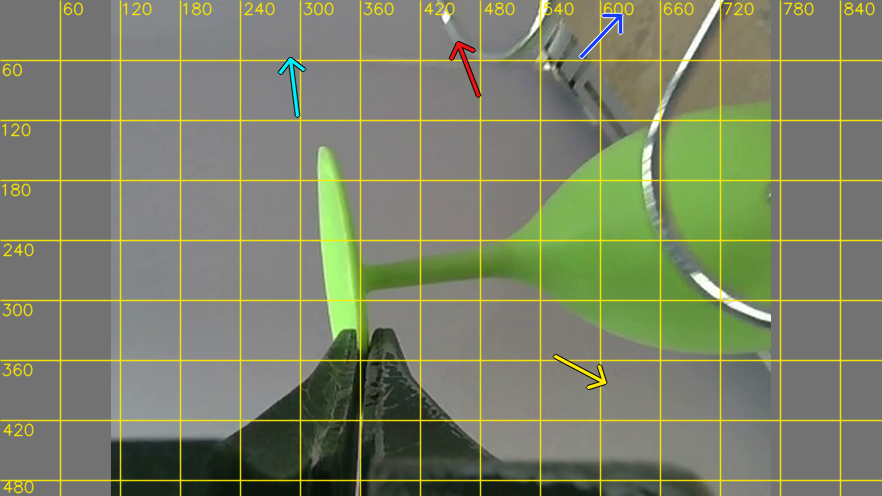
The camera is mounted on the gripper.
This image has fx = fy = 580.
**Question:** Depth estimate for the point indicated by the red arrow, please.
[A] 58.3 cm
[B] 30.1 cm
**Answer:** [A]

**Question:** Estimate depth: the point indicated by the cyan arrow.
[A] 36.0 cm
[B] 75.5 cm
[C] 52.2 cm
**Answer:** [C]

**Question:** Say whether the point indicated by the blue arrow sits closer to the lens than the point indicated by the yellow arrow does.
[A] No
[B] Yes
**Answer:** [A]

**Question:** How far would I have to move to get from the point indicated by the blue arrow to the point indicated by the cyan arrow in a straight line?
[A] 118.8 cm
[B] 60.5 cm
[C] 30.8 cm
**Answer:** [C]

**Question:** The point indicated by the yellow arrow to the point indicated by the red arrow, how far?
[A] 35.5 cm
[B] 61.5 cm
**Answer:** [A]

